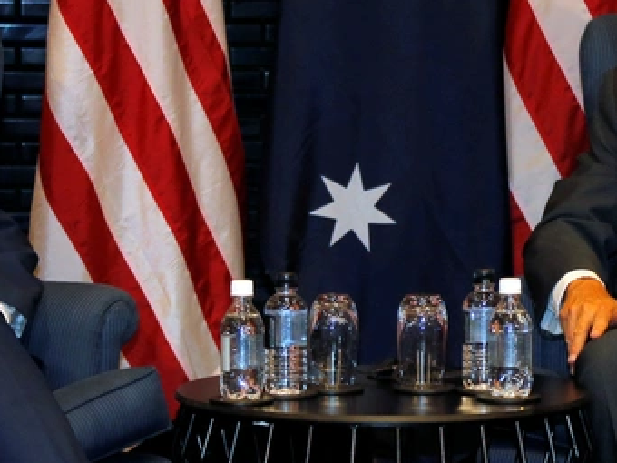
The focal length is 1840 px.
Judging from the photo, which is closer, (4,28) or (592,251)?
(592,251)

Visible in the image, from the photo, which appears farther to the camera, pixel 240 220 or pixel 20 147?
pixel 20 147

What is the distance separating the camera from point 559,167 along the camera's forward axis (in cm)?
390

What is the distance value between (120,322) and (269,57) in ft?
4.80

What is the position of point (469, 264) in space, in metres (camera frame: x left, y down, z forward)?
(-0.34, 0.07, 3.90)

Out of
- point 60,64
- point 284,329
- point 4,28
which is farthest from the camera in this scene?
point 4,28

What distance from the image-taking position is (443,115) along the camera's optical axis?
3904 mm

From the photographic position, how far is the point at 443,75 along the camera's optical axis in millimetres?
3900

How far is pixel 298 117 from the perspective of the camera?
390 cm

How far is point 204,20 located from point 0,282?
3.71 feet

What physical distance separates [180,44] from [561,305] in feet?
4.16

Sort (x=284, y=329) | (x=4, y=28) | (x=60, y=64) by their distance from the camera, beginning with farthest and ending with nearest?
(x=4, y=28) → (x=60, y=64) → (x=284, y=329)

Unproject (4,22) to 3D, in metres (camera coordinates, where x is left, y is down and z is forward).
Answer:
(0.78, -0.54, 4.74)

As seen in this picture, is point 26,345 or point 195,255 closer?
point 26,345

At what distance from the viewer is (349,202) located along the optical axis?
390 cm

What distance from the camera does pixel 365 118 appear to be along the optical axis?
12.8 feet

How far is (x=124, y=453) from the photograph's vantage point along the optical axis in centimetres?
288

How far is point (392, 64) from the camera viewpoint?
3.89m

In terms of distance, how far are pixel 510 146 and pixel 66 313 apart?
50.1 inches

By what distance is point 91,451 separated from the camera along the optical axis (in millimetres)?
2726

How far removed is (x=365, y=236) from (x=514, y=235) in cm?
32

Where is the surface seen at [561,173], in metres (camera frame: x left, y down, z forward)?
(-0.54, -0.12, 3.90)

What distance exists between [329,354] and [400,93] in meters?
1.34
